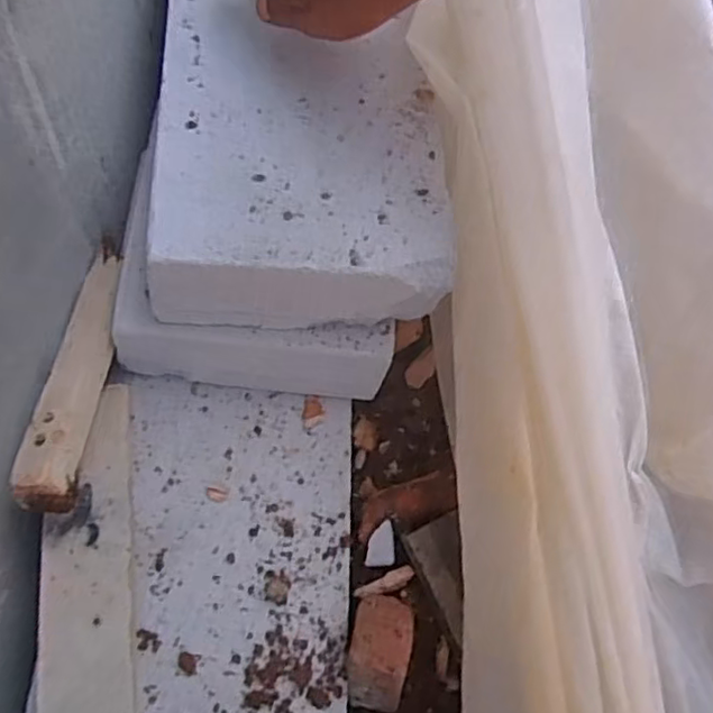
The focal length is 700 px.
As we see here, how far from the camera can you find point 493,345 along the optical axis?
17.88 inches

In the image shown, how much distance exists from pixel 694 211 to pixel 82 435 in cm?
53.2

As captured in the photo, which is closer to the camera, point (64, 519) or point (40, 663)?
point (40, 663)

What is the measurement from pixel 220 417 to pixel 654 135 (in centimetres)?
45.3

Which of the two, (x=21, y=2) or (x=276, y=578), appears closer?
(x=21, y=2)

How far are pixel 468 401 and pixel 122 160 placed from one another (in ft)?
1.27

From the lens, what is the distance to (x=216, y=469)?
515mm

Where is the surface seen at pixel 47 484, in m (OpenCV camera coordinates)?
(-0.178, 0.074, 0.400)

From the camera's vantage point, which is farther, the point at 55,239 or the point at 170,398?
the point at 170,398

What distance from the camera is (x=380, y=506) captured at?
54.0 centimetres

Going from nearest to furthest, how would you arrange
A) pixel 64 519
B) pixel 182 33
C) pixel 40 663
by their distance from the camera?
1. pixel 40 663
2. pixel 64 519
3. pixel 182 33

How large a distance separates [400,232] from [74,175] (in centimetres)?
24.2

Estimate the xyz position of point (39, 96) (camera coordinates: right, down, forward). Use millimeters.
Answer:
(-198, -163, 436)

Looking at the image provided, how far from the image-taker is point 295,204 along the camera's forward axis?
0.46m

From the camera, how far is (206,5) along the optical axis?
0.52m

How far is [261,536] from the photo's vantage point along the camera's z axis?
1.638 ft

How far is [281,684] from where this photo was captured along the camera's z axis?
17.98 inches

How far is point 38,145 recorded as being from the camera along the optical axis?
1.441 ft

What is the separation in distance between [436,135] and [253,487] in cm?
28.8

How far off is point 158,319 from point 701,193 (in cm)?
46.4

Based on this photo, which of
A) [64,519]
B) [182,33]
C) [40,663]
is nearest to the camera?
[40,663]

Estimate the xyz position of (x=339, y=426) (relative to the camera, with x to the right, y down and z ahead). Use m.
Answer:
(-0.013, 0.055, 0.551)

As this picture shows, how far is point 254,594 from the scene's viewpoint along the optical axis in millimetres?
478
